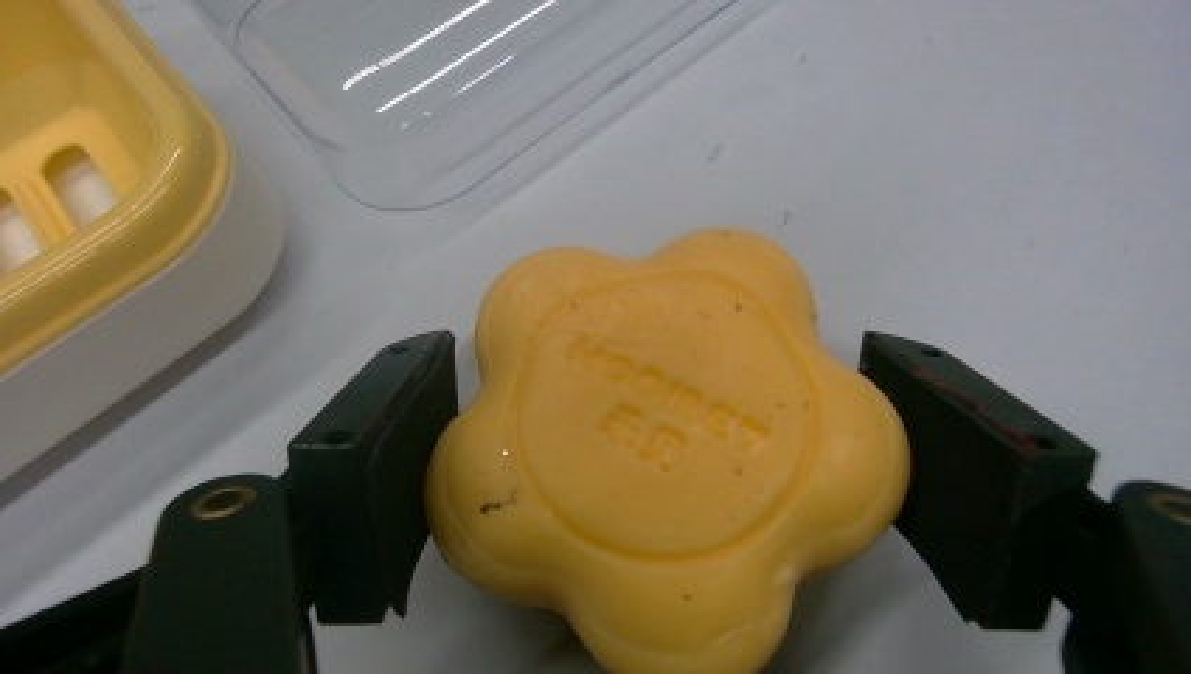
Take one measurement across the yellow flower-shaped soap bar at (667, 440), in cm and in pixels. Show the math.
Physical size ≈ 5.0 cm
Opposite edges: (479, 319), (844, 555)
Size in pixels = sqrt((844 - 479)^2 + (555 - 319)^2) = 435 px
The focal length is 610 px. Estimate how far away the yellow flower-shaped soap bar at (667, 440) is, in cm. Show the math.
Depth = focal length * physical size / size in pixels = 610 * 5.0 / 435 = 7.0 cm
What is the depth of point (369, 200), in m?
0.14
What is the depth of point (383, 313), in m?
0.12
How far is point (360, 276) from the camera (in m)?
0.13
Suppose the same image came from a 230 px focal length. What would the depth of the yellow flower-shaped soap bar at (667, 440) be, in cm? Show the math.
Depth = focal length * physical size / size in pixels = 230 * 5.0 / 435 = 2.6 cm
